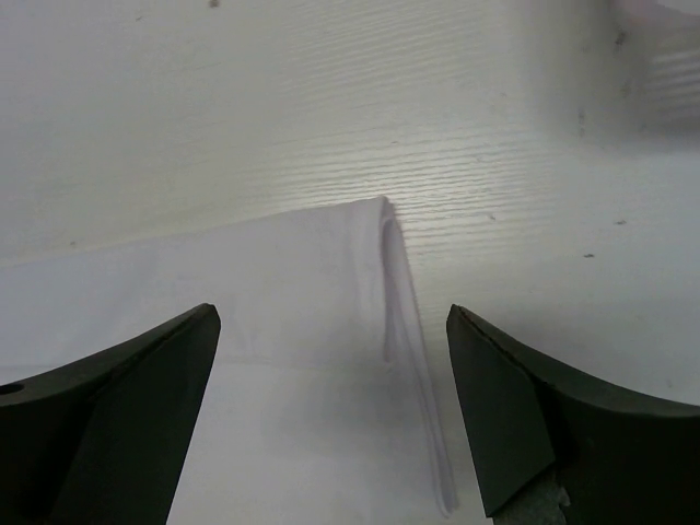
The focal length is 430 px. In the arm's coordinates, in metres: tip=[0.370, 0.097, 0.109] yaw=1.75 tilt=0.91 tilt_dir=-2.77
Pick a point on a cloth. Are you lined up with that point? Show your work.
Cloth: pixel (317, 431)
Going straight down, the gripper lands at: (382, 298)
Gap right in the picture ≈ -0.039 m
Gap up in the picture ≈ -0.080 m
Picture right, in the arm's axes = (cos(yaw), sin(yaw)) = (cos(1.75), sin(1.75)) = (-0.178, 0.984)
Picture up, in the arm's axes = (-sin(yaw), cos(yaw)) = (-0.984, -0.178)
Move = gap right * picture right + gap up * picture up = -0.039 * (-0.178, 0.984) + (-0.080) * (-0.984, -0.178) = (0.086, -0.024) m
Target = tip + move = (0.370, 0.097) + (0.086, -0.024) = (0.456, 0.073) m
Length of the move = sqrt(0.086^2 + (-0.024)^2) = 0.089 m
Lined up (within 0.02 m)? 0.089 >= 0.02, so no
